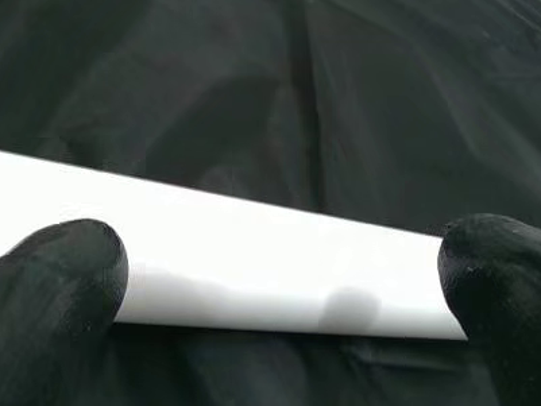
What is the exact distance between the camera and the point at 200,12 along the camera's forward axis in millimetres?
260

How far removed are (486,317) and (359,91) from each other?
0.198 meters

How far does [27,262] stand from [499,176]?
239 millimetres

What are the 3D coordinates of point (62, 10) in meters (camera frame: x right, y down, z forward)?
(-0.083, -0.077, 0.213)

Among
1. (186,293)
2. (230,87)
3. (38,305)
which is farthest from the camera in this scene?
(230,87)

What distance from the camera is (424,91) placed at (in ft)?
0.983

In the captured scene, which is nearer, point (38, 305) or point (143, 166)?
point (38, 305)

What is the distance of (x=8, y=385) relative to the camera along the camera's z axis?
58mm

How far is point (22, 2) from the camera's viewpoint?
20.5 cm

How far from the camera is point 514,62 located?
1.281ft

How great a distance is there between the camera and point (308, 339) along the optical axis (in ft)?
0.494

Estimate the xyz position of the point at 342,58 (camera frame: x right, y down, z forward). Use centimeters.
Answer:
(3.7, -7.4, 28.6)

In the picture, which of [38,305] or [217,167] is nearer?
[38,305]

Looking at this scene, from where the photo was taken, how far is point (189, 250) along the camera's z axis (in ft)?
0.426

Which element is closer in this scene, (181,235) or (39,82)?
(181,235)

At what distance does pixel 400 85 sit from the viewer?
11.48 inches

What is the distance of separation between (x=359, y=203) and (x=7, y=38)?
5.48 inches

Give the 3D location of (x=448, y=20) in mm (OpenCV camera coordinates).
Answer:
(127, -130, 399)

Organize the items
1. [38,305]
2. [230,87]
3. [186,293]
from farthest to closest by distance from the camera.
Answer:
[230,87] > [186,293] > [38,305]

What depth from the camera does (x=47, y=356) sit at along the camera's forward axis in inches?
2.56

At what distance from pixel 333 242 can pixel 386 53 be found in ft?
0.638

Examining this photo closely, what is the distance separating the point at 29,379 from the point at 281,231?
0.298ft

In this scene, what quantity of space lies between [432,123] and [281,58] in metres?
0.082
